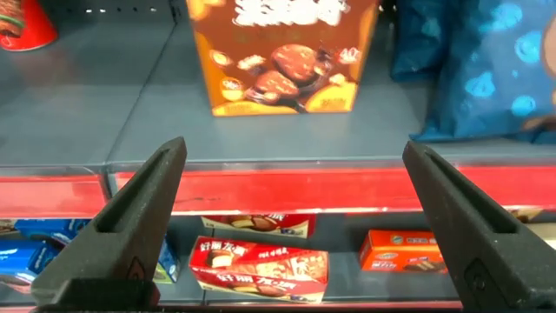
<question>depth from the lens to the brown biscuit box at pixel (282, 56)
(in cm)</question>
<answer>22.2 centimetres</answer>
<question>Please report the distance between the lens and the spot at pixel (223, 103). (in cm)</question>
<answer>25.5 centimetres</answer>
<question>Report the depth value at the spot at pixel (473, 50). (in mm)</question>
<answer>206 millimetres</answer>
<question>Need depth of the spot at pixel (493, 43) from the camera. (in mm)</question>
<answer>199 millimetres</answer>
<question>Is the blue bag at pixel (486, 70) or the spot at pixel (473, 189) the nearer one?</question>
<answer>the spot at pixel (473, 189)</answer>
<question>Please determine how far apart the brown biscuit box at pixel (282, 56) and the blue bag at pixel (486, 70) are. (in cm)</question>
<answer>14.9 centimetres</answer>
